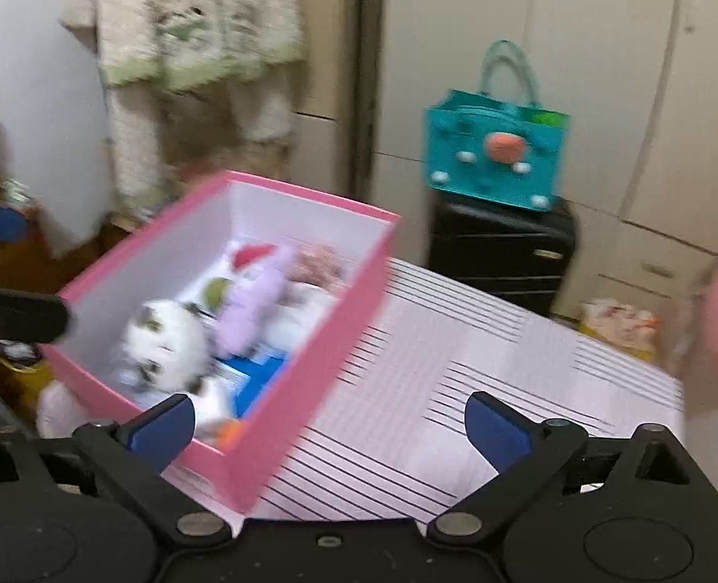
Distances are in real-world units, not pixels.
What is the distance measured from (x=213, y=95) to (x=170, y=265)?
110.1cm

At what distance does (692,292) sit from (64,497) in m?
1.38

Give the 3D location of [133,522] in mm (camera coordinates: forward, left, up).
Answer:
(50, 32, -33)

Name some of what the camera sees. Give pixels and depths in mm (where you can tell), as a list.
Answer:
- white round plush [167, 341]: 310 mm
- purple plush [250, 303]: 366 mm
- pink box [328, 303]

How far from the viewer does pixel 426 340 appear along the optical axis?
17.64 inches

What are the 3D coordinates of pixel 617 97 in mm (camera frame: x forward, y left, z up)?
(835, -621, 459)

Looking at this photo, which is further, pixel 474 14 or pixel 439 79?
pixel 439 79

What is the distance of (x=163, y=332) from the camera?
1.015 ft

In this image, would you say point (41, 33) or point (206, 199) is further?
point (41, 33)

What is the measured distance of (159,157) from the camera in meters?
0.99

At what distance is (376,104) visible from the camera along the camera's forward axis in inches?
42.50

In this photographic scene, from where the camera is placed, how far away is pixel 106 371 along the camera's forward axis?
14.24 inches

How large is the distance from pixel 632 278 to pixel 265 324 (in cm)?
113.7

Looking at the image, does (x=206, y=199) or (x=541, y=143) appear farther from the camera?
(x=541, y=143)

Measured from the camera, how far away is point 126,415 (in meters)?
0.25

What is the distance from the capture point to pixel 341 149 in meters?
1.34

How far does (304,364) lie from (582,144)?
0.97 metres

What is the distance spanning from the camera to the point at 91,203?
142.3 centimetres
